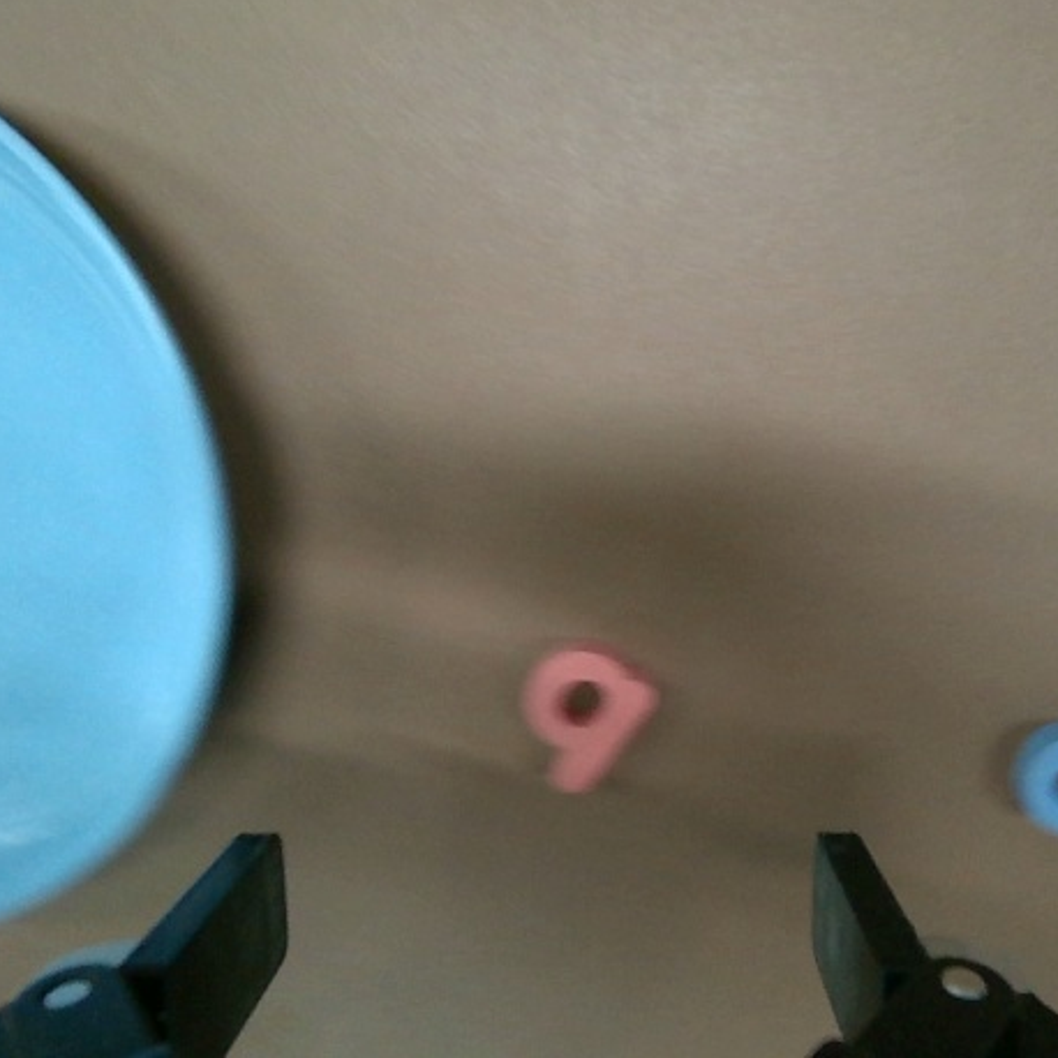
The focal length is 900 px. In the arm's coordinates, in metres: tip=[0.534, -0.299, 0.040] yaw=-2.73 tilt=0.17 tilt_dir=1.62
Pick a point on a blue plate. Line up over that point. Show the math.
Blue plate: pixel (49, 537)
Where the gripper would land: (574, 737)
Offset right in the image ~ -0.119 m
Offset up in the image ~ 0.048 m
Image right, in the arm's axes = (cos(yaw), sin(yaw)) = (cos(-2.73), sin(-2.73)) = (-0.916, -0.400)
Image up, in the arm's axes = (-sin(yaw), cos(yaw)) = (0.400, -0.916)
Move = offset right * image right + offset up * image up = -0.119 * (-0.916, -0.400) + 0.048 * (0.400, -0.916) = (0.128, 0.004) m
Target = tip + move = (0.534, -0.299) + (0.128, 0.004) = (0.662, -0.295) m
Distance to move = sqrt(0.128**2 + 0.004**2) = 0.128 m
Lined up before moving (within 0.02 m)? 0.128 >= 0.02, so no
